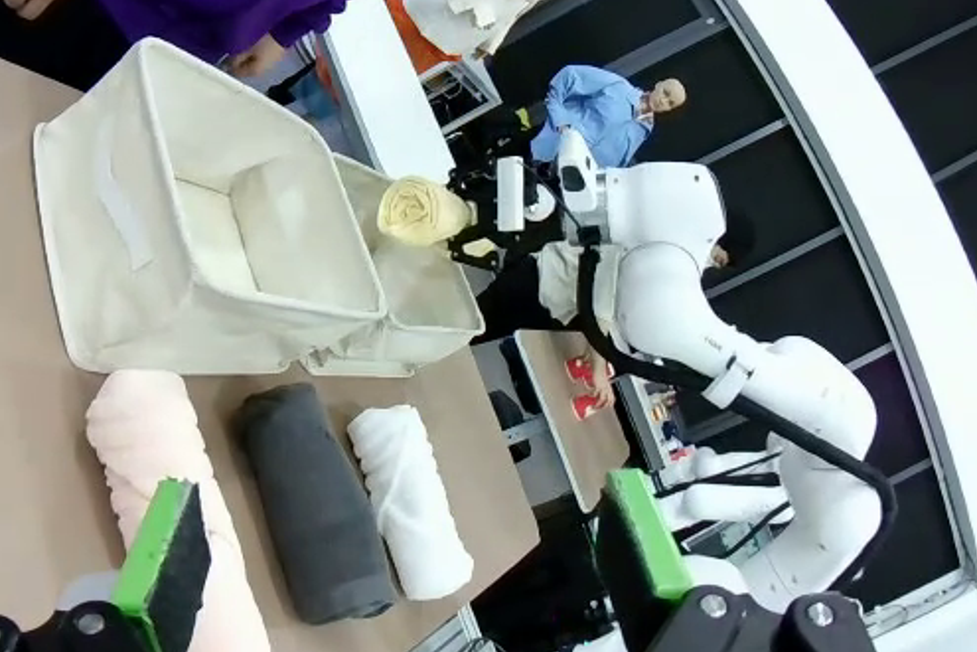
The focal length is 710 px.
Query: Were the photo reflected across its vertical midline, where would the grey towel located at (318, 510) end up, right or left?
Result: Right
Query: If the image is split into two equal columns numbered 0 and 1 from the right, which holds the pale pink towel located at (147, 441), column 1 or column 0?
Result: Column 1
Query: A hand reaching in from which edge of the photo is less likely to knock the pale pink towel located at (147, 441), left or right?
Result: Right
